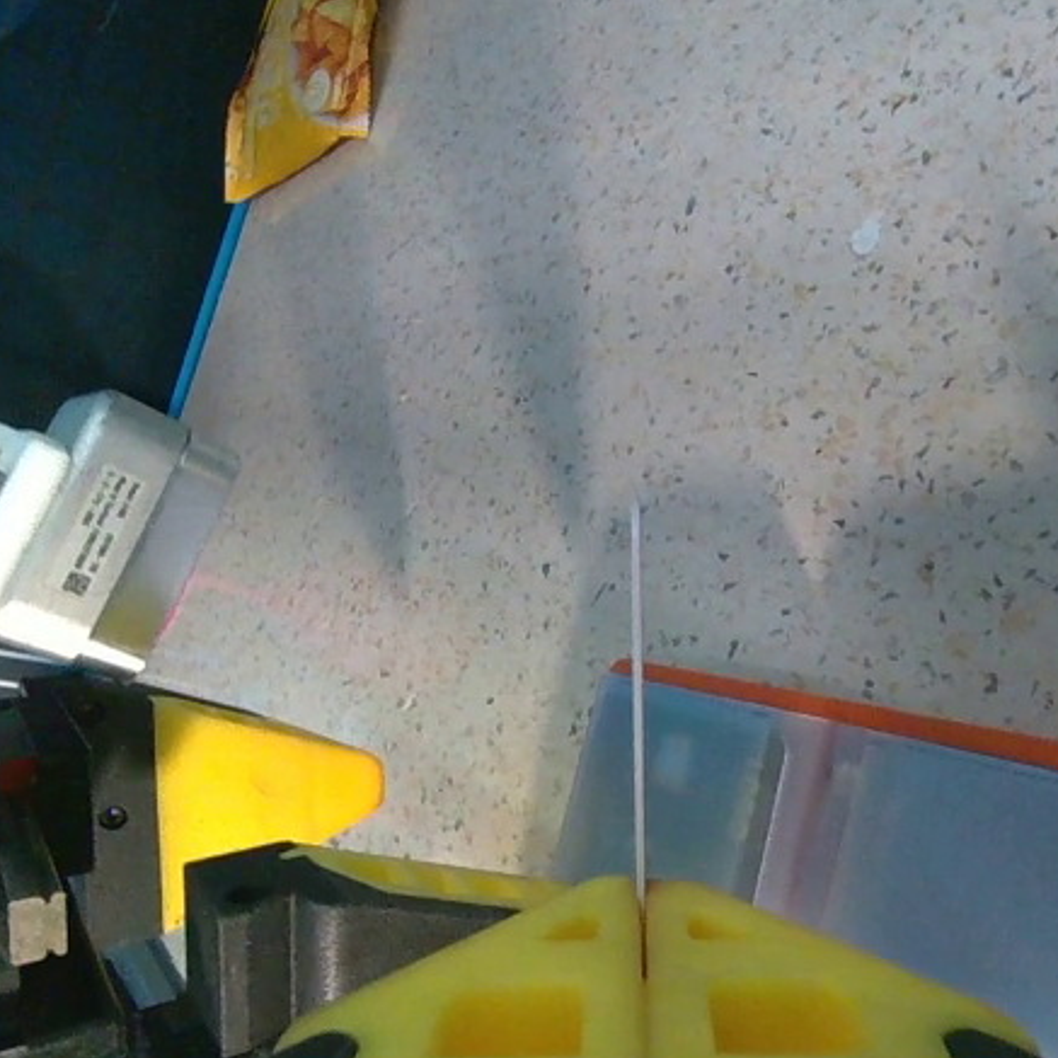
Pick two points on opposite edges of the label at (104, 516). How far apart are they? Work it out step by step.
Real size ~ 2.0 cm
Edge pixels: (79, 595), (119, 471)
Apparent size = sqrt((119 - 79)**2 + (595 - 471)**2) = 130 px
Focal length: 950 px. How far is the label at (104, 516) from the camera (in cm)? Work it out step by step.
Depth = focal length * real size / apparent size = 950 * 2.0 / 130 = 14.6 cm
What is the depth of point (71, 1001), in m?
0.13
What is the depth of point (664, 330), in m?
0.25
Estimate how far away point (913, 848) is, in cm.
15.3
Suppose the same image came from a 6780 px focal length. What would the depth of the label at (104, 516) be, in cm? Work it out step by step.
Depth = focal length * real size / apparent size = 6780 * 2.0 / 130 = 104.3 cm
